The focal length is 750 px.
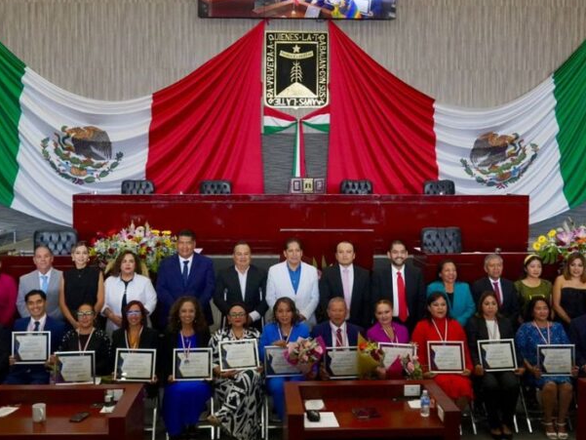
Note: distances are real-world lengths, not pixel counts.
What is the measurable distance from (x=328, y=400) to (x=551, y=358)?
2.24 m

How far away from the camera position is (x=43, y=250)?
22.4 ft

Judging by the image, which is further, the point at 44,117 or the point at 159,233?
the point at 44,117

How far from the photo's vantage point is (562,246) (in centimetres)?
741

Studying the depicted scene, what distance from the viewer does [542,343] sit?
20.1 feet

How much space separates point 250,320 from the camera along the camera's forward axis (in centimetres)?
661

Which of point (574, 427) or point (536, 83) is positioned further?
point (536, 83)

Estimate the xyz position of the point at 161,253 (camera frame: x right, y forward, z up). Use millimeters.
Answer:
(-1322, 7513, -332)

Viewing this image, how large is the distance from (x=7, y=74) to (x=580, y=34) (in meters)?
8.49

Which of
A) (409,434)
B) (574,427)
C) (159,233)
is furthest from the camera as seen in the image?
(159,233)

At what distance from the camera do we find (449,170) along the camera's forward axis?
1110 cm

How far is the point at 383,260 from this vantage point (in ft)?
27.4

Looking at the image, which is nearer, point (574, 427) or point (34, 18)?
point (574, 427)

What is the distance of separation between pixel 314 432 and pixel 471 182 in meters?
7.82

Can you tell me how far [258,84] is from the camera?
1099 cm

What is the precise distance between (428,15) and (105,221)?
576 cm

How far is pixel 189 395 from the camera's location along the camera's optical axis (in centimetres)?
567

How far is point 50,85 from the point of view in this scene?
10801 mm

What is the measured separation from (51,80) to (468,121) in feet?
20.3

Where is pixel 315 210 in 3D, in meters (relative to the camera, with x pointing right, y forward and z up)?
(0.27, 8.98, 0.12)

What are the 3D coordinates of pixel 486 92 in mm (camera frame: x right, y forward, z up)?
(2926, 11281, 1937)

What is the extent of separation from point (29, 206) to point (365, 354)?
708cm

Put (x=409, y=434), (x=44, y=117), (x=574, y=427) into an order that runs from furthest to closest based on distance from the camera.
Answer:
(x=44, y=117) > (x=574, y=427) > (x=409, y=434)
